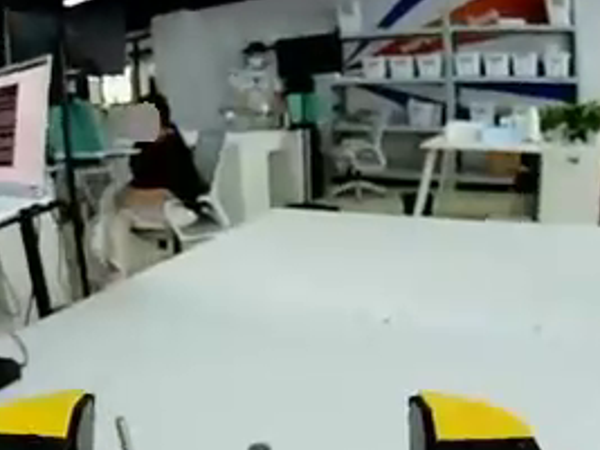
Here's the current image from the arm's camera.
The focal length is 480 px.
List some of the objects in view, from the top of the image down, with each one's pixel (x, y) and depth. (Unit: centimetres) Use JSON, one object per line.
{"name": "white storage bin", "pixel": [495, 64], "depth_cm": 437.1}
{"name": "white storage bin", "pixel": [556, 64], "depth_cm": 395.5}
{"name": "white storage bin", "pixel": [421, 113], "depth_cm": 496.6}

